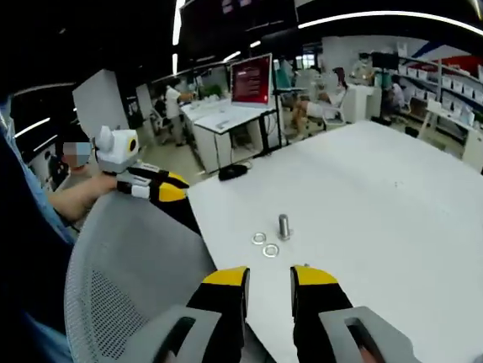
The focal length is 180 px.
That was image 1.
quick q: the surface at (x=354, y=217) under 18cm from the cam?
no
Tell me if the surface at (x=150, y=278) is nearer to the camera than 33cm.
yes
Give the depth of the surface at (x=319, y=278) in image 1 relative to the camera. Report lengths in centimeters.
8.2cm
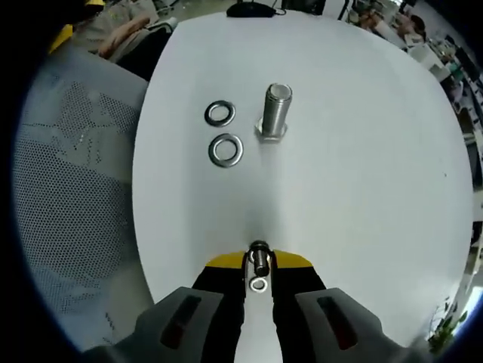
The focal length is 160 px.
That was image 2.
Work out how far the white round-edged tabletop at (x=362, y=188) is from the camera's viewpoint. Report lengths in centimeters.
16.1cm
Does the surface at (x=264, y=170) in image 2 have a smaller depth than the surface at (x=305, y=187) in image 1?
yes
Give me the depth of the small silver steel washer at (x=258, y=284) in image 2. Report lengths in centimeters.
14.5cm
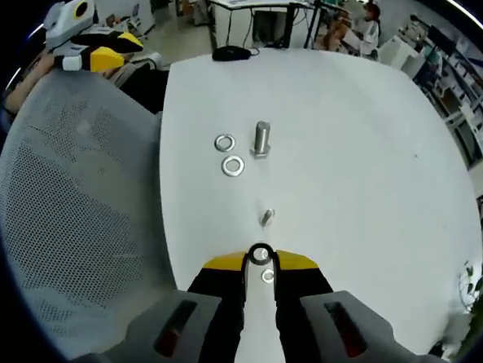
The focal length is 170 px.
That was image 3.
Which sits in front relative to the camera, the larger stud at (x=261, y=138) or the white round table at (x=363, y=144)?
the larger stud
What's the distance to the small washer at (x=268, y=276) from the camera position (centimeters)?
21.3cm
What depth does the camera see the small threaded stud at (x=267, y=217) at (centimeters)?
20.2cm
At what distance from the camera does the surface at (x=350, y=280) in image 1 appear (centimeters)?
26.1cm
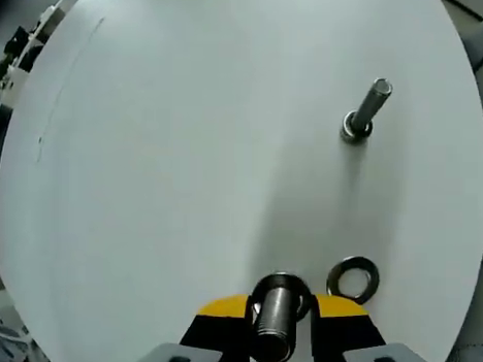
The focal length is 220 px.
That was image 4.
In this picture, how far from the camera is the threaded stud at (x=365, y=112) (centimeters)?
10.1cm
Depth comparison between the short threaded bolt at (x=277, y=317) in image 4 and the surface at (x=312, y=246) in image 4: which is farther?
the surface at (x=312, y=246) in image 4
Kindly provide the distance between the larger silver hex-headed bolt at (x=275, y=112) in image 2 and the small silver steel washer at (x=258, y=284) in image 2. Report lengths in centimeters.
16.7cm
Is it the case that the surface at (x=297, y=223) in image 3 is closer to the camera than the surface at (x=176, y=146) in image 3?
yes
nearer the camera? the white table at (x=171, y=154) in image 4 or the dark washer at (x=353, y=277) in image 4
the dark washer
